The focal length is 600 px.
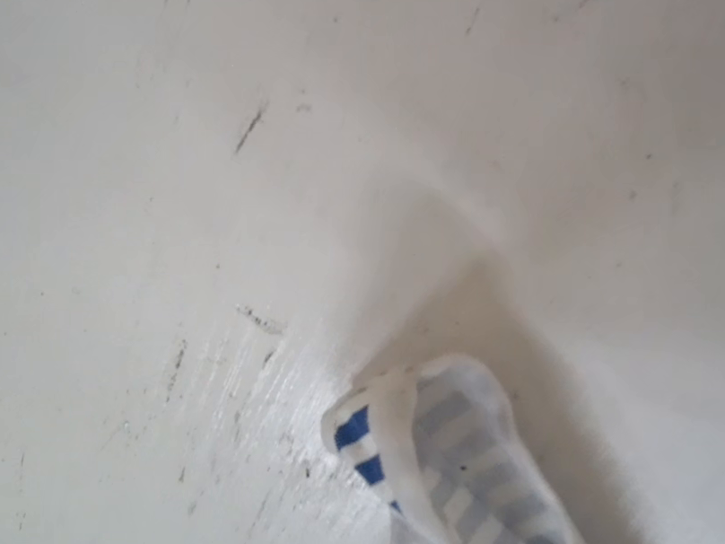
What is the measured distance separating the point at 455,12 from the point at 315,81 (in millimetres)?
35

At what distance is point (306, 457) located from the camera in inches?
6.55

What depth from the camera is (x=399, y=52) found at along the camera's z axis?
13.8 centimetres

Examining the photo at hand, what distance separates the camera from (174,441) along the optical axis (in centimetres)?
18.2

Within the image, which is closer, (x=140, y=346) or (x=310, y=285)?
(x=310, y=285)

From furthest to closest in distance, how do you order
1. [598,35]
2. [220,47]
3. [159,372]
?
[159,372], [220,47], [598,35]

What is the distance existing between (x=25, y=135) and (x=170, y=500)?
0.371 ft

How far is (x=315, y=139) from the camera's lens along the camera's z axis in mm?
149

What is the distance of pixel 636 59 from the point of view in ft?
0.400

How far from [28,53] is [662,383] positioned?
0.185m

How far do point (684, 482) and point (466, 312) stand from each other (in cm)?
5.9

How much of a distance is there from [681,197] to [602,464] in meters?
0.058

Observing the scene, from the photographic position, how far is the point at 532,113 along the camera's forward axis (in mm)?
130

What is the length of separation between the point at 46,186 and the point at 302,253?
0.087m

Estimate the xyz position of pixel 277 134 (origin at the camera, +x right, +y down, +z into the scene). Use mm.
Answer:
(-21, -31, 152)

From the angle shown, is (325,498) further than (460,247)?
Yes

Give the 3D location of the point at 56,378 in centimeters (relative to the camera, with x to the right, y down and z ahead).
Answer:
(-10.0, 3.3, 19.3)

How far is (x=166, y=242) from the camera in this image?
170mm

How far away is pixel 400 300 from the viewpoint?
0.485ft

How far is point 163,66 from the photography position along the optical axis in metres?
0.160

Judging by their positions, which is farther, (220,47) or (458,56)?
(220,47)

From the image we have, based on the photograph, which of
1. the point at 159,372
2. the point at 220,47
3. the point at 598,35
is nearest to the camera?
the point at 598,35

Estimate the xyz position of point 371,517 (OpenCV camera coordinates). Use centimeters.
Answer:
(0.3, 6.4, 16.2)
